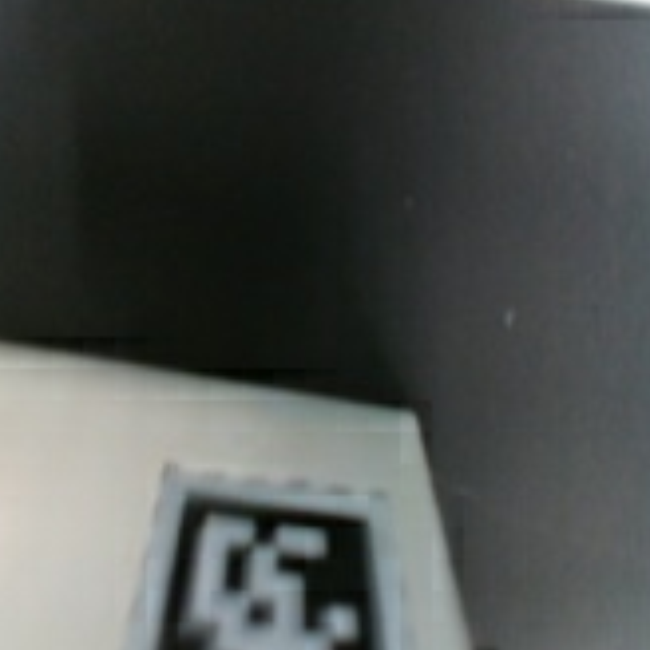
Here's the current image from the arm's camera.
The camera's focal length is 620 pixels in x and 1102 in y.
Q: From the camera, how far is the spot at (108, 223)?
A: 0.080 m
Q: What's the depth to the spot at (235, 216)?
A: 0.081 m
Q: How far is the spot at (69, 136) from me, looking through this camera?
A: 0.077 m
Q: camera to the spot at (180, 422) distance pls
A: 0.075 m
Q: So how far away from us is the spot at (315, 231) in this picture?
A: 0.082 m
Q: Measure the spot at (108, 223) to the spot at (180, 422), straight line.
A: 0.018 m
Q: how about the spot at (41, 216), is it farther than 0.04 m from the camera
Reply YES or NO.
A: YES
